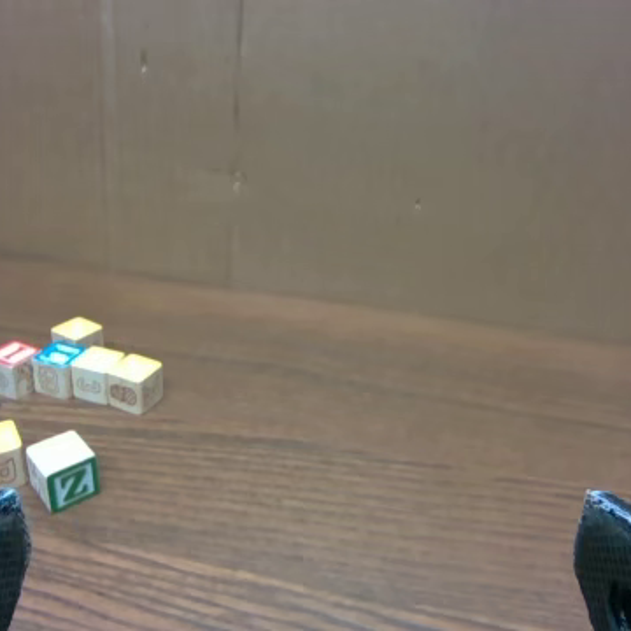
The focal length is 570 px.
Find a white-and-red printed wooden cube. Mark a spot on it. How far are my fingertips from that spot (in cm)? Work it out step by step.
Where the fingertips would meet: at (297, 521), depth ≈ 9.5 cm
White-and-red printed wooden cube: at (9, 370), depth ≈ 41.6 cm
Ahead = object depth − fingertip depth = 41.6 − 9.5 = 32.1 cm
Right of the fingertips ≈ -21.2 cm
Down from the fingertips ≈ 0.8 cm
Distance = √(ahead² + right² + down²) = √(32.1² + (-21.2)² + 0.8²) = 38.5 cm
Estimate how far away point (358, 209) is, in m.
0.591
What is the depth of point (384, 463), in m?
0.393
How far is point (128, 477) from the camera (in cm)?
36.1
